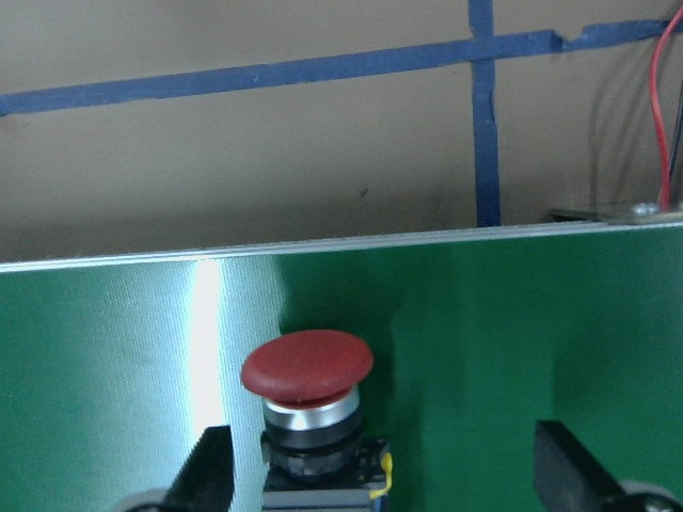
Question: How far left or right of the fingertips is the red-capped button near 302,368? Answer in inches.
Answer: left by 0.9

